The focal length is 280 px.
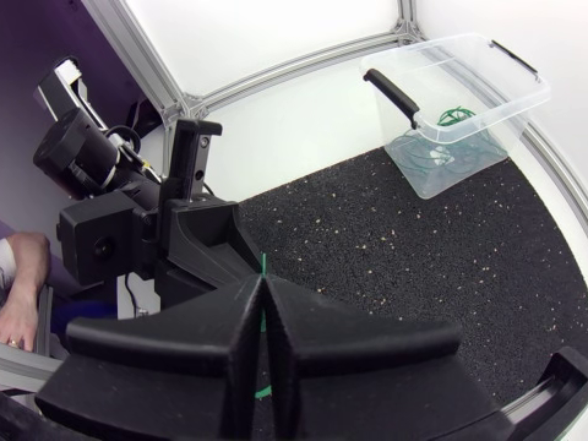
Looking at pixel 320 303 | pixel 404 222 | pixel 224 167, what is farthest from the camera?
pixel 224 167

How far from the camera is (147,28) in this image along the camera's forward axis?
0.48 metres

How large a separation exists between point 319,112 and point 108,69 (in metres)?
2.12

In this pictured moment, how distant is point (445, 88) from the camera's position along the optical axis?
1.391 feet

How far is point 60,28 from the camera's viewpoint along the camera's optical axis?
4.447 feet

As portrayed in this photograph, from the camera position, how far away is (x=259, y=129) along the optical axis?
605 mm

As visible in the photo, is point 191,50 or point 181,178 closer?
point 181,178

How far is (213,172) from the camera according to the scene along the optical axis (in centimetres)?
56.8

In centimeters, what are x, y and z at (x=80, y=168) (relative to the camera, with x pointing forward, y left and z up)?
(15.1, 15.0, 3.5)

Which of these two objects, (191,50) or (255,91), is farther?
(255,91)

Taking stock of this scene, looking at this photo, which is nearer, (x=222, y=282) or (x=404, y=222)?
(x=222, y=282)

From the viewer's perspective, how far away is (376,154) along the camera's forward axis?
482 millimetres

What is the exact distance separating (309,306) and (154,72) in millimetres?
695

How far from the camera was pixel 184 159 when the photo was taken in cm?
15.3

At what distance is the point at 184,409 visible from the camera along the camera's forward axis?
0.03 m

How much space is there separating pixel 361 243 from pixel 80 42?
2.71m

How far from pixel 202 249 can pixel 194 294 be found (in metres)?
0.03

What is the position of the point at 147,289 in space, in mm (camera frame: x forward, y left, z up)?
(461, 272, -134)

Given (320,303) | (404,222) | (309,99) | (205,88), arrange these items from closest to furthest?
(320,303), (404,222), (309,99), (205,88)

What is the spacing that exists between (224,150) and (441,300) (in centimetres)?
51.8

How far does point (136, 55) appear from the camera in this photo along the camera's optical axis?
1.598 ft

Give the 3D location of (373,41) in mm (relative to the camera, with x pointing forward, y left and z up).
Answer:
(654, -240, 506)

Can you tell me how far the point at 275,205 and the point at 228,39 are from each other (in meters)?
0.46
